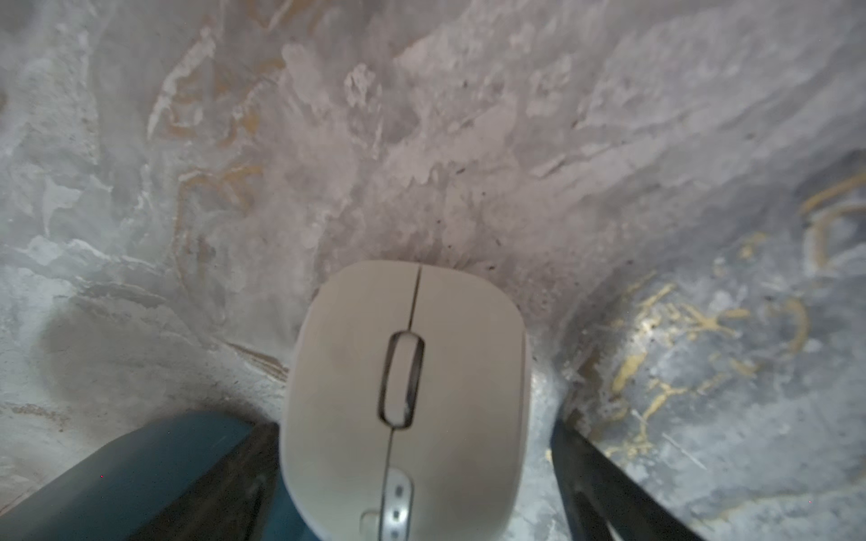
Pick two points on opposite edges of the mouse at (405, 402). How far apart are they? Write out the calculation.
Real span ≈ 5.6 cm
Edge pixels: (285, 397), (528, 408)
Apparent span = sqrt((528 - 285)^2 + (408 - 397)^2) = 243 px
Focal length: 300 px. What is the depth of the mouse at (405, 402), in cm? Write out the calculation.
Depth = focal length * real span / apparent span = 300 * 5.6 / 243 = 6.9 cm
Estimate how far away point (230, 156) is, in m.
0.09
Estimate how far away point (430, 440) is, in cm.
6.5
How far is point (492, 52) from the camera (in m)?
0.07
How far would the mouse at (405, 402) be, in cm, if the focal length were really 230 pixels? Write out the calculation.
Depth = focal length * real span / apparent span = 230 * 5.6 / 243 = 5.3 cm
